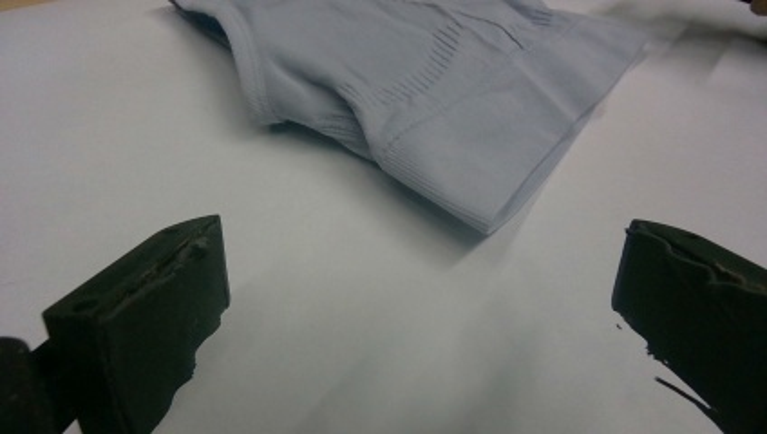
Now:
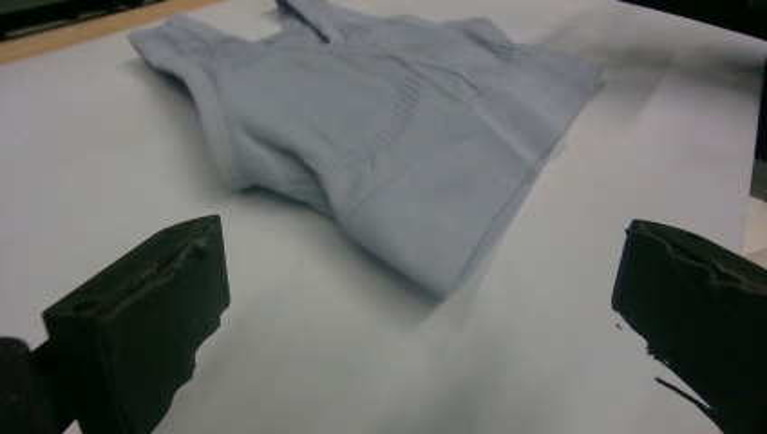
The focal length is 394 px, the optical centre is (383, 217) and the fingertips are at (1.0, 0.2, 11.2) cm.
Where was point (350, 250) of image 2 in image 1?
[381, 188]
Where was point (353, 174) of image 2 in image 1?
[390, 110]
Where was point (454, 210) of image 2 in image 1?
[493, 155]
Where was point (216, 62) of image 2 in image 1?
[249, 2]
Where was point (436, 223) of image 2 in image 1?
[475, 164]
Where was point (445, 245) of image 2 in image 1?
[485, 184]
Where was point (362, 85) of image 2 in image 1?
[398, 31]
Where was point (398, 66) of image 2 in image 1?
[436, 13]
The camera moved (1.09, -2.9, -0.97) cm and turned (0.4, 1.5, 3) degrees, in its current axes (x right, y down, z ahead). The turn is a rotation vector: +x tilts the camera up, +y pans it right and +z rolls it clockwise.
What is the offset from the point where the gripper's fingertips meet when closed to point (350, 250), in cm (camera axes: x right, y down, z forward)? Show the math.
Same point in image 1: (381, 188)
Lens distortion: small
Without the rotation = (381, 188) rotated by (-0.4, -1.5, -3) degrees = (369, 191)
Parallax in y = 191 - 250 = -59 px
Pixels from centre = 191 - 217 = -26 px
Depth = (focal length × move down - pixels from centre × move ahead) / parallax = (394 × (-2.9) - (-26) × (-0.97)) / (-59) = (-1142.6 - 25.22) / (-59) = -1167.82 / (-59) = 19.8 cm
Right of the camera = (x - centre x) × depth / focal length = (350 - 383) × 19.8 / 394 = -1.7 cm
Down from the camera = (y - centre y) × depth / focal length = (250 - 217) × 19.8 / 394 = 1.7 cm
Offset = (right, down, depth) - fingertips = (-1.7, 1.7, 19.8) - (1.0, 0.2, 11.2) = (-2.7, 1.5, 8.6) cm
If I closed now, would that point be between the fingertips? no
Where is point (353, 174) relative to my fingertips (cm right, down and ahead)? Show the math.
Same point in image 1: (390, 110)
Lens distortion: small
Without the rotation = (390, 110) rotated by (-0.4, -1.5, -3) degrees = (374, 113)
Parallax in y = 113 - 174 = -61 px
Pixels from centre = 113 - 217 = -104 px
Depth = (focal length × move down - pixels from centre × move ahead) / parallax = (394 × (-2.9) - (-104) × (-0.97)) / (-61) = (-1142.6 - 100.88) / (-61) = -1243.48 / (-61) = 20.4 cm
Right of the camera = (x - centre x) × depth / focal length = (353 - 383) × 20.4 / 394 = -1.6 cm
Down from the camera = (y - centre y) × depth / focal length = (174 - 217) × 20.4 / 394 = -2.2 cm
Offset = (right, down, depth) - fingertips = (-1.6, -2.2, 20.4) - (1.0, 0.2, 11.2) = (-2.6, -2.4, 9.2) cm
If I closed now, would that point be between the fingertips? no
